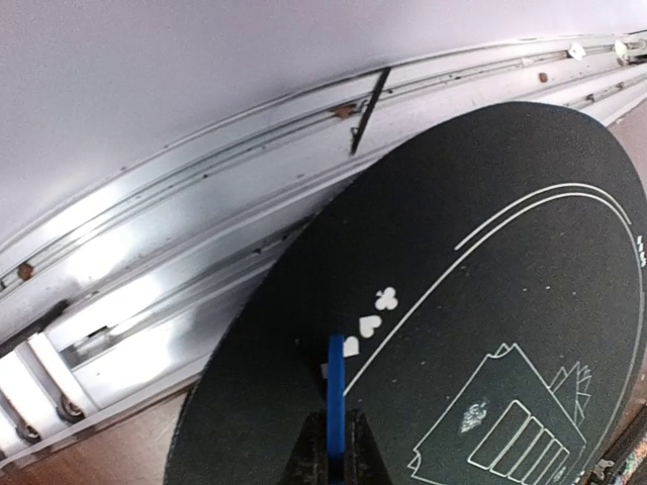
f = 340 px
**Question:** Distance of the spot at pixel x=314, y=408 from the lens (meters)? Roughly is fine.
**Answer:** 0.12 meters

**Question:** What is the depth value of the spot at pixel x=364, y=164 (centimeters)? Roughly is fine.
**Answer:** 16 centimeters

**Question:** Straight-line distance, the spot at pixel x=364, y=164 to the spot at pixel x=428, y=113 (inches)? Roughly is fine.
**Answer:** 2 inches

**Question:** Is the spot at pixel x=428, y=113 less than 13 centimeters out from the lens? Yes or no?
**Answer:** no

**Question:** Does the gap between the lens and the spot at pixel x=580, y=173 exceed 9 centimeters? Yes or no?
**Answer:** yes

